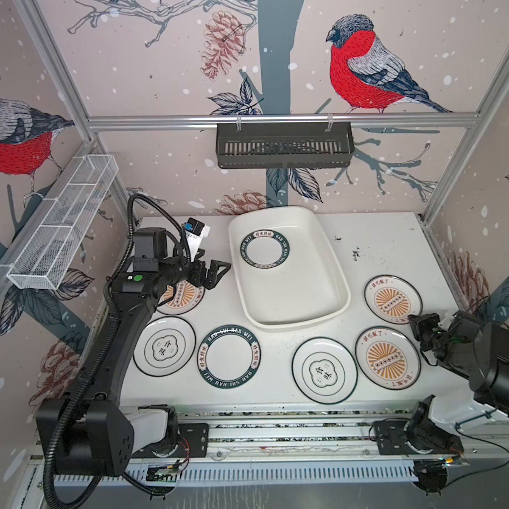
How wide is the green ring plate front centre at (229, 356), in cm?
17.5
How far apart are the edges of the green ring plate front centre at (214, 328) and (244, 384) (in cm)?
18.0
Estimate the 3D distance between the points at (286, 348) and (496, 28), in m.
0.991
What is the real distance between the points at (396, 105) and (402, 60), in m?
0.128
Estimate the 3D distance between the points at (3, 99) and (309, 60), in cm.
74.7
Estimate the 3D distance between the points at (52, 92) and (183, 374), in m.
0.852
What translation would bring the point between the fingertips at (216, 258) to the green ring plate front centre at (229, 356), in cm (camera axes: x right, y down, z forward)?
2.1, 28.5, 9.0
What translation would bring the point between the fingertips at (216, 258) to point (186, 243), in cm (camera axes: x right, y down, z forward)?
-4.5, -3.8, -13.2
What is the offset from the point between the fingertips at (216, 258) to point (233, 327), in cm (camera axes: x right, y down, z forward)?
2.9, 21.4, 13.8
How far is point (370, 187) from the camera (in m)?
1.169
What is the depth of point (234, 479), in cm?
70.6
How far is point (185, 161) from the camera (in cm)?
108.2
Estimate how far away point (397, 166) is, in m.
1.101
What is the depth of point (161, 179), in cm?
114.0
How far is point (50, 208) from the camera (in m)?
0.763
